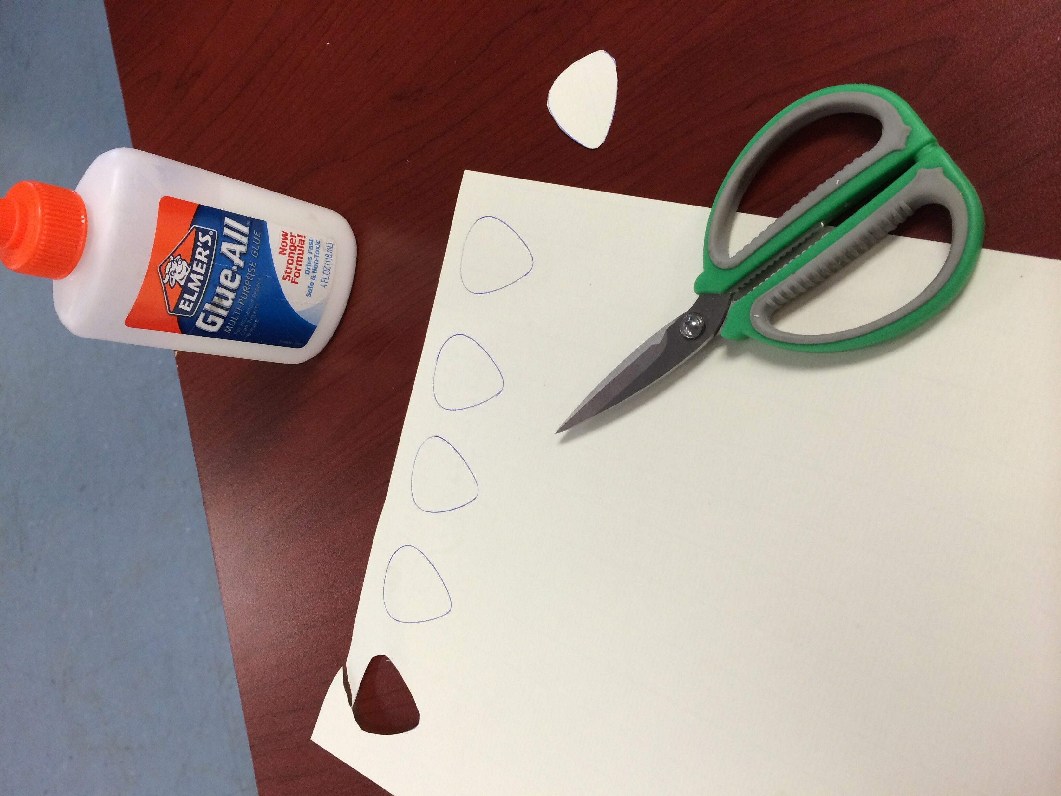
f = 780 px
### The scissor blade — how wide is it in reality?
a. 14 millimetres
b. 25 millimetres
a

### What's the span of the gray rubber grip located at x=862, y=243 along its longest direction?
a. 78 millimetres
b. 37 millimetres
a

### Width across the elmer's glue label located at x=233, y=277, please.
a. 85 millimetres
b. 48 millimetres
c. 264 millimetres
d. 150 millimetres
b

### Need to know how long the scissor blade is before moving on.
a. 80 millimetres
b. 126 millimetres
a

### Okay, the gray rubber grip located at x=862, y=243 versus the elmer's glue label located at x=233, y=277: which one's closer to the camera?
a. the elmer's glue label
b. the gray rubber grip
b

### I need the length of the elmer's glue label located at x=233, y=277.
a. 71 millimetres
b. 101 millimetres
a

### I need the length of the scissors.
a. 325 millimetres
b. 227 millimetres
c. 158 millimetres
d. 110 millimetres
c

### The scissors width?
a. 79 millimetres
b. 135 millimetres
c. 231 millimetres
a

